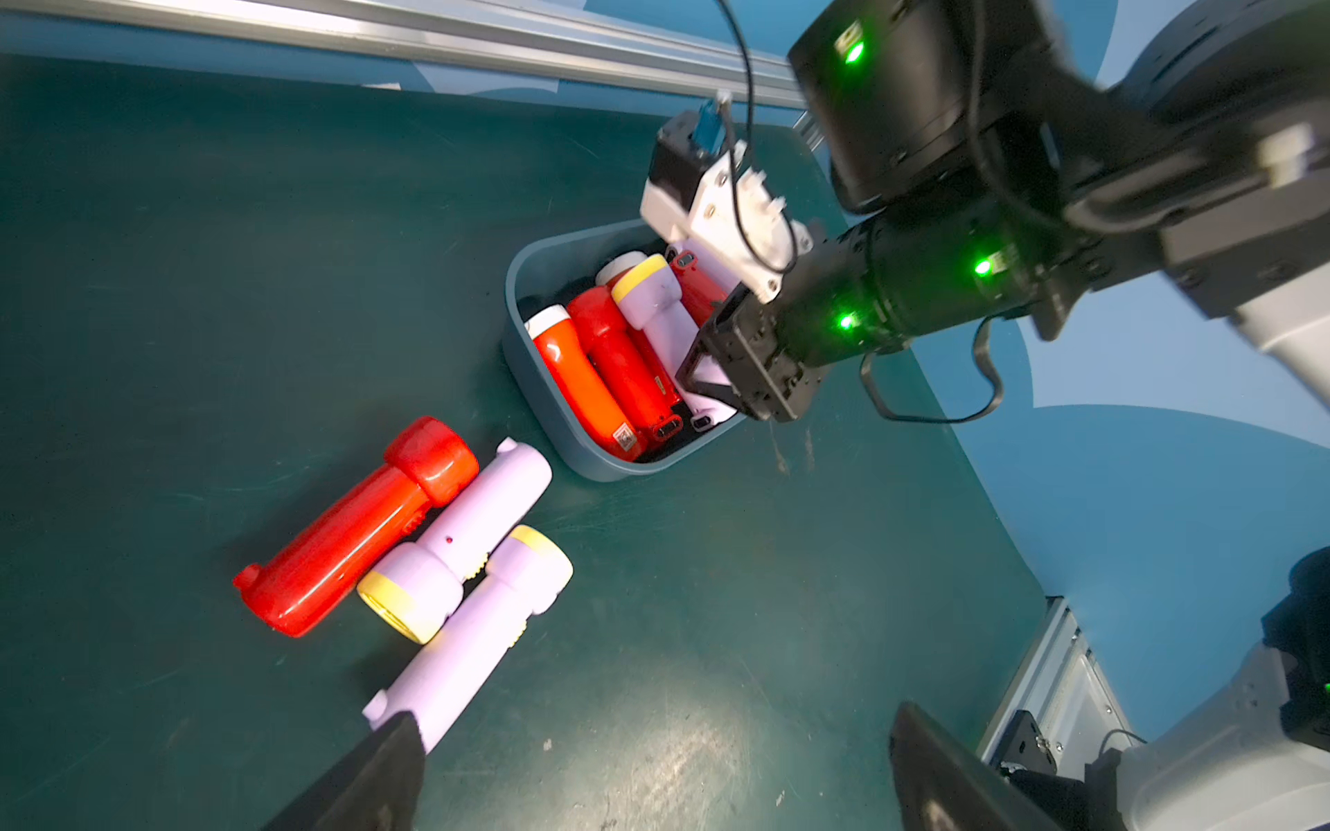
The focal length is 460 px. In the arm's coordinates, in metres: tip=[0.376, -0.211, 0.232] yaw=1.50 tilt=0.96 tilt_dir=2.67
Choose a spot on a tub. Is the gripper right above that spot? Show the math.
Tub: at (553, 425)
Where the gripper would land: (486, 661)
Offset right in the picture ≈ 0.026 m
Offset up in the picture ≈ 0.135 m
Picture right, in the arm's axes = (cos(yaw), sin(yaw)) = (cos(1.50), sin(1.50)) = (0.071, 0.997)
Picture up, in the arm's axes = (-sin(yaw), cos(yaw)) = (-0.997, 0.071)
Move = offset right * picture right + offset up * picture up = 0.026 * (0.071, 0.997) + 0.135 * (-0.997, 0.071) = (-0.133, 0.036) m
Goal = tip + move = (0.376, -0.211) + (-0.133, 0.036) = (0.243, -0.175) m
Distance to move = sqrt((-0.133)^2 + 0.036^2) = 0.138 m
Lined up (within 0.02 m)? 0.138 >= 0.02, so no
